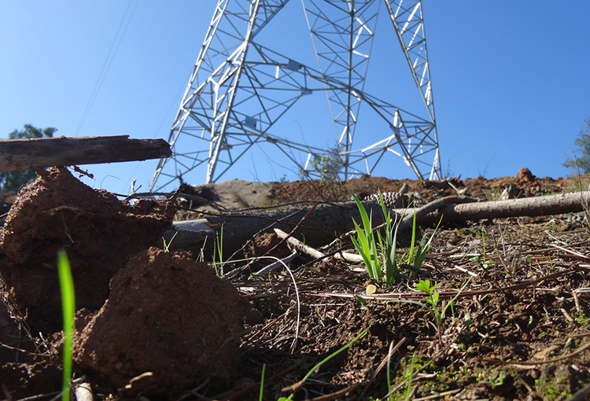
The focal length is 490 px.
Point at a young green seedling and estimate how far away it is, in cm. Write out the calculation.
Location: (370, 245)
Edges: (351, 192), (387, 283)
Apparent span = √((387 - 351)² + (283 - 192)²) = 98 px
Real span ≈ 10.1 cm
Distance from the camera = focal length × real span / apparent span = 490 × 10.1 / 98 = 50.5 cm
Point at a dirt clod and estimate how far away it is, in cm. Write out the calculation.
Location: (164, 326)
Edges: (75, 353), (246, 301)
Apparent span = √((246 - 75)² + (353 - 301)²) = 179 px
Real span ≈ 13.1 cm
Distance from the camera = focal length × real span / apparent span = 490 × 13.1 / 179 = 35.9 cm
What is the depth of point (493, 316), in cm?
38.6
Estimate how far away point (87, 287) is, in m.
0.444
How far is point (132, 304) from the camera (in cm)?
35.3
